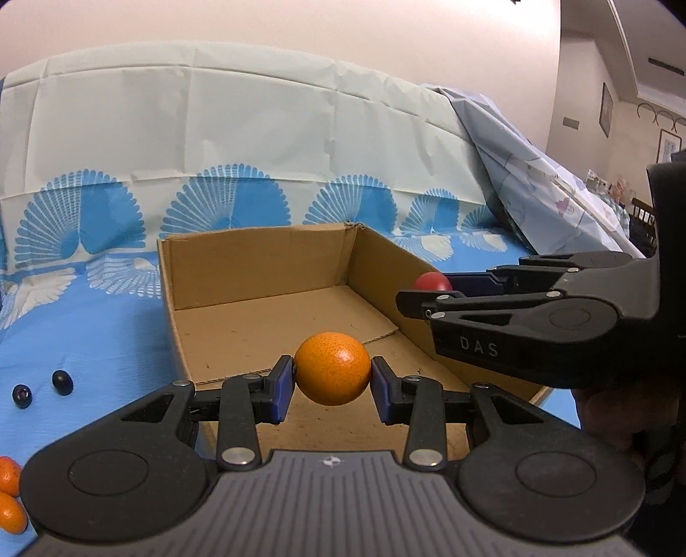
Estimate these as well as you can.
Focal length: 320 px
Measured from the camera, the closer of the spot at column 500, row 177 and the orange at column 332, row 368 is the orange at column 332, row 368.
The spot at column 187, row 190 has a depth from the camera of fifty-one centimetres.
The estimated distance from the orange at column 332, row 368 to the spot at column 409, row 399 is four centimetres.
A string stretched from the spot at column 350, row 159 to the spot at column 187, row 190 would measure thirty-seven centimetres.
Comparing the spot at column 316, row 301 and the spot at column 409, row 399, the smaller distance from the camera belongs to the spot at column 409, row 399.
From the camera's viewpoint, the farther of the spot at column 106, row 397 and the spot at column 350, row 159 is the spot at column 350, row 159.
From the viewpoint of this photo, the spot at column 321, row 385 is thirteen centimetres away.
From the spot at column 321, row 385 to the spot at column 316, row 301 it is thirty-one centimetres.
